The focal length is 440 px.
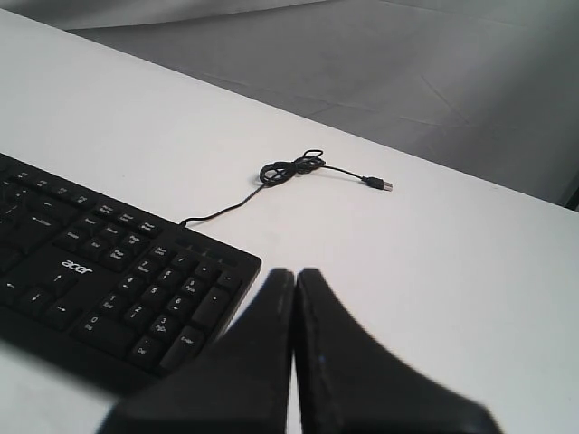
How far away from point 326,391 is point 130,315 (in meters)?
0.261

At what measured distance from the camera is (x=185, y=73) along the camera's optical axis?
3.782ft

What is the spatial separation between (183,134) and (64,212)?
8.75 inches

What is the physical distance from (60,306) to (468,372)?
30.1cm

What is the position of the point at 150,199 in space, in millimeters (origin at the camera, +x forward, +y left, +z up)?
(431, 133, 0)

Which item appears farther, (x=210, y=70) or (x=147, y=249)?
(x=210, y=70)

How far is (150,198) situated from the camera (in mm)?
431

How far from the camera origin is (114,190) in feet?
1.408

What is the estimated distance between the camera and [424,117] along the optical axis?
3.384ft

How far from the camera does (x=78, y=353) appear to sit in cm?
26.8

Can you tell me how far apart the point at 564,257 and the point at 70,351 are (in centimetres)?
52.1

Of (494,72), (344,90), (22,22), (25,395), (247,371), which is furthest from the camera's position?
(344,90)

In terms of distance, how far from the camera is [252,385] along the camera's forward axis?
0.062m

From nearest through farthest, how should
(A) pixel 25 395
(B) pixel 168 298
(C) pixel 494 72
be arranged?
(A) pixel 25 395, (B) pixel 168 298, (C) pixel 494 72

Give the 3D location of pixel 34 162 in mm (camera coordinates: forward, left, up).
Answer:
(436, 246, 36)

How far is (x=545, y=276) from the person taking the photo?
483 millimetres

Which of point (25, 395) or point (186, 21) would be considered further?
point (186, 21)

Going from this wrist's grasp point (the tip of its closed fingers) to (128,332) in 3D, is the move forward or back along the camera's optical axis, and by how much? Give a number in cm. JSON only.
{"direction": "forward", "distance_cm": 16.3}

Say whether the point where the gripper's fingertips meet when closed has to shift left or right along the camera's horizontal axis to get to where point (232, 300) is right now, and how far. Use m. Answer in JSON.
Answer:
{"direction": "left", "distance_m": 0.042}

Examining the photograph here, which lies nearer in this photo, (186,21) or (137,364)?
(137,364)

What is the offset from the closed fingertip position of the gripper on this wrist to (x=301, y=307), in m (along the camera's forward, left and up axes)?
(-0.025, -0.001, 0.010)

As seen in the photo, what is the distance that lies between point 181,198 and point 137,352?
19.3cm

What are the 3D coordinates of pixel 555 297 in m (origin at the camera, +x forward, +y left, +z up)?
(0.455, -0.270, -0.100)

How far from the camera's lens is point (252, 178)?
504mm

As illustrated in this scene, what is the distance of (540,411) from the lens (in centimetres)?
33.6

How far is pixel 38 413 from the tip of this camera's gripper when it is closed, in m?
0.211

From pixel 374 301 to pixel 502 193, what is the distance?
0.340 metres
